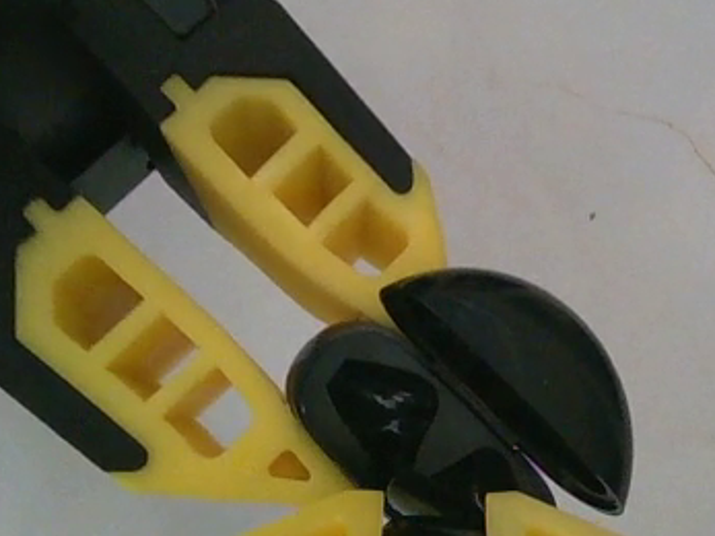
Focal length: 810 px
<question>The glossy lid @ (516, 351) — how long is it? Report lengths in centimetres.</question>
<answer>3.9 cm</answer>
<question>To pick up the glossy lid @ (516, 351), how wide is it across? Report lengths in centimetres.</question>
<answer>2.1 cm</answer>
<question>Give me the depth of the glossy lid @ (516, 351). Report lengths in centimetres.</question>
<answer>11.1 cm</answer>
